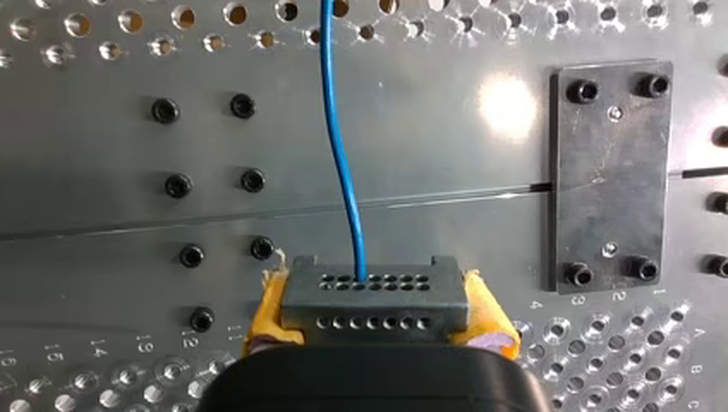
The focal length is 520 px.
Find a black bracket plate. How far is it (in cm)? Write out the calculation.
Location: (612, 175)
Edges: (605, 288), (611, 63)
Apparent size = sqrt((611 - 605)^2 + (288 - 63)^2) = 225 px
Physical size: about 9.9 cm
Depth = focal length * physical size / apparent size = 520 * 9.9 / 225 = 22.9 cm
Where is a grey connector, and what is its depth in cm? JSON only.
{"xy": [373, 290], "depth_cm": 11.3}
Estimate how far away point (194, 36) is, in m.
0.203
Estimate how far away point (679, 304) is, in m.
0.250
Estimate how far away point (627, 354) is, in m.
0.255
